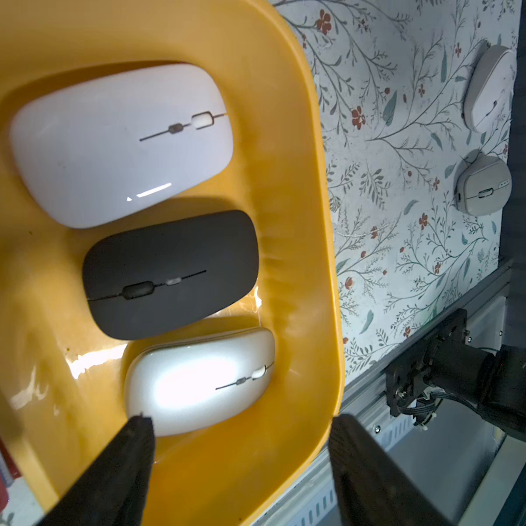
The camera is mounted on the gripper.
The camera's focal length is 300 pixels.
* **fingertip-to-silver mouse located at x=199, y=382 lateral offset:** 0.023 meters left
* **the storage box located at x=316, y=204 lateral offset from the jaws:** 0.043 meters right
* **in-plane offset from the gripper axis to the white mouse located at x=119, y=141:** 0.053 meters left / 0.073 meters up
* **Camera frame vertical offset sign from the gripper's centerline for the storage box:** up
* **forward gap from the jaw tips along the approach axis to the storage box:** 0.096 meters
